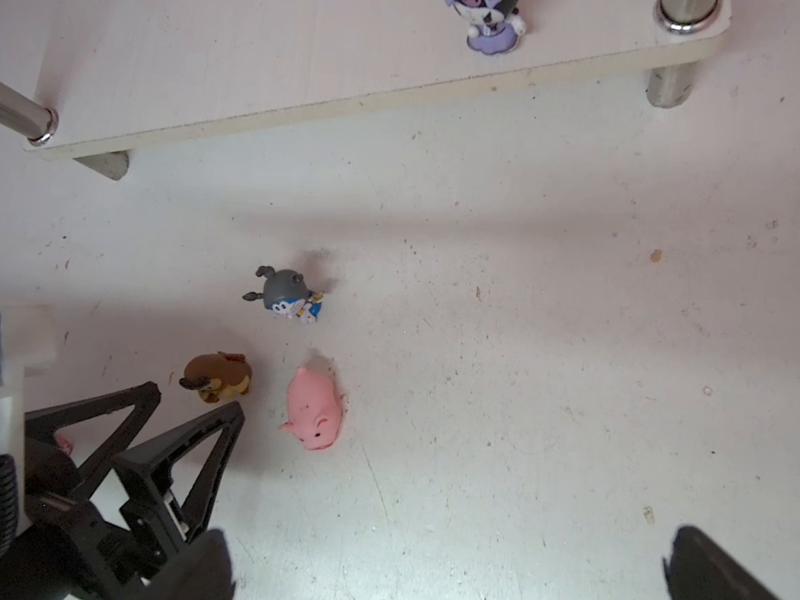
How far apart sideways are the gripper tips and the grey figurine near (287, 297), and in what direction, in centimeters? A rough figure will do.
Estimate: 11 cm left.
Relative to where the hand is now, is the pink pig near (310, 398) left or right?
Pretty sure it's left.
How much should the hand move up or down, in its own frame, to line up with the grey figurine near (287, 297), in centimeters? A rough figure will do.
You'd move 5 cm down.
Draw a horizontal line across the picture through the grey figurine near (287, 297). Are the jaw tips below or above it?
The jaw tips appear below the grey figurine near (287, 297) in the picture.
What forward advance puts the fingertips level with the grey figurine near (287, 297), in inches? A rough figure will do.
It's 8 in.
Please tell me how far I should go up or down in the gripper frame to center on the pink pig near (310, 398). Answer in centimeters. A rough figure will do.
Move the gripper 10 cm down.
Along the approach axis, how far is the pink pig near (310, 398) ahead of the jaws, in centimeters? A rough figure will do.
About 18 cm.
